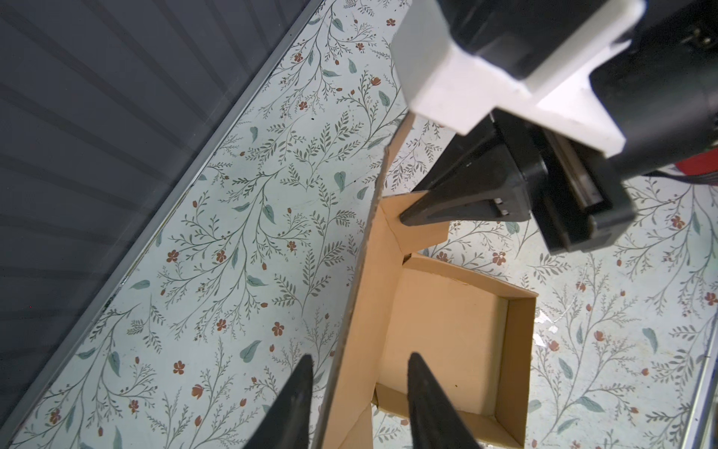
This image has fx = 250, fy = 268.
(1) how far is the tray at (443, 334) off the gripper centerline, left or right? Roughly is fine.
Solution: Right: 0.10 m
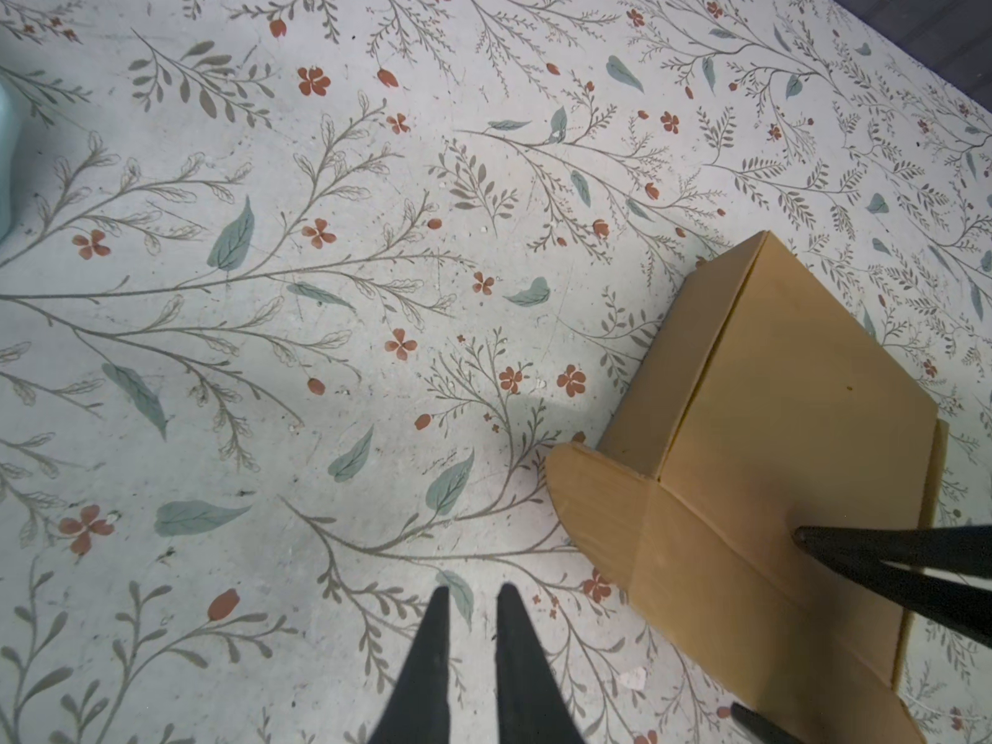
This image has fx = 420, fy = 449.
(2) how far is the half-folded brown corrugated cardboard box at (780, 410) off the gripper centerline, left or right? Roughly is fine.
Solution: Right: 0.14 m
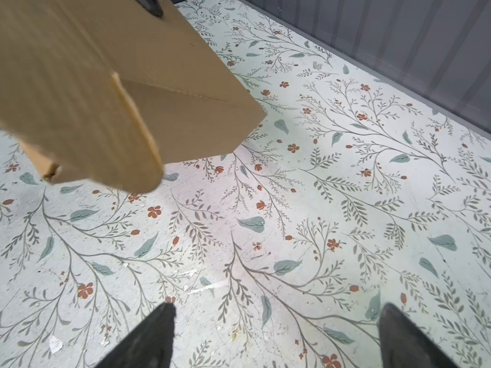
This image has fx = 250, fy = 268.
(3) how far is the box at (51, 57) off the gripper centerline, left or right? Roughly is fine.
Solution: Left: 0.06 m
